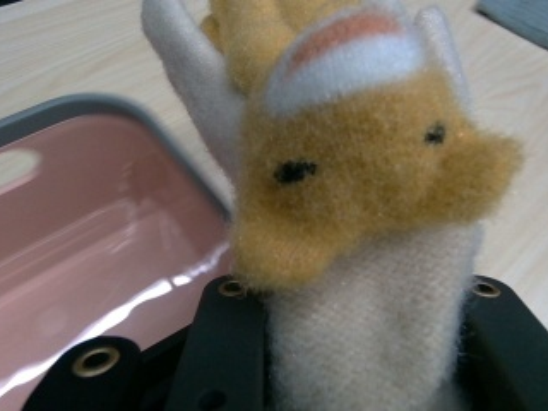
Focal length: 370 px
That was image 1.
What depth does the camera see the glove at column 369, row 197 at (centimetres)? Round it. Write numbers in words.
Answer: Six centimetres.
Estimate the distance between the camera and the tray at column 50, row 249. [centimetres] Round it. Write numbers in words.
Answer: Twenty-four centimetres.
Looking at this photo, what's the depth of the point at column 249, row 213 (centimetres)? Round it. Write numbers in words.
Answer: Seven centimetres.
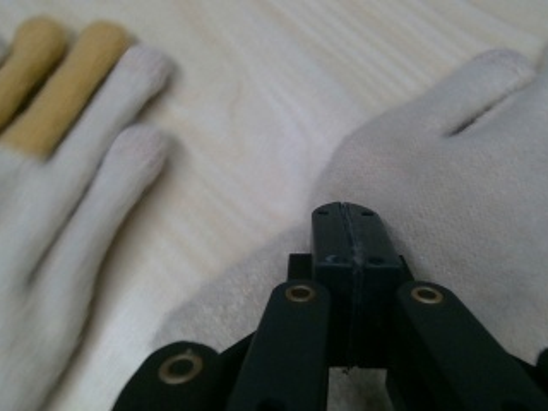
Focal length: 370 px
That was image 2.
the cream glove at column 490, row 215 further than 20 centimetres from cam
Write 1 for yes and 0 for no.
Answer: 0
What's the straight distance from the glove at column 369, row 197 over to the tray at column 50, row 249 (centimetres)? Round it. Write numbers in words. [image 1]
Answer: Twenty-four centimetres.
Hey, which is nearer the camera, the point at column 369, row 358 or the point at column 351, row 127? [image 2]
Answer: The point at column 369, row 358.
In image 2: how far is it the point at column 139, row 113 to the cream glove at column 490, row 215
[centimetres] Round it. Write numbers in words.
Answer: Thirteen centimetres.
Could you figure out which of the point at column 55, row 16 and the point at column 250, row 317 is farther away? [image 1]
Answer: The point at column 55, row 16.
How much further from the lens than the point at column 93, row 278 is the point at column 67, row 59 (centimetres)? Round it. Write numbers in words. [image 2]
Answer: Three centimetres.
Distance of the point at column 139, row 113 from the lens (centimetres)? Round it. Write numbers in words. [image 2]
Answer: Fifteen centimetres.
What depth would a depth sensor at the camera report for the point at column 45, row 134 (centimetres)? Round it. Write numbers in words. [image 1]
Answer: Nineteen centimetres.
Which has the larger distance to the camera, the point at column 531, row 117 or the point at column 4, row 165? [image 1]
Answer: The point at column 531, row 117.
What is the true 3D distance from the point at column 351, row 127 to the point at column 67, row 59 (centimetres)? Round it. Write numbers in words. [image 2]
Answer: Eleven centimetres.
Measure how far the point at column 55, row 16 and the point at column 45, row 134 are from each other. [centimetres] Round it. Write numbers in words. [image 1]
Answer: Twenty-three centimetres.
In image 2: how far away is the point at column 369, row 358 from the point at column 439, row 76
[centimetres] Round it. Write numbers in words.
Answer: Eleven centimetres.
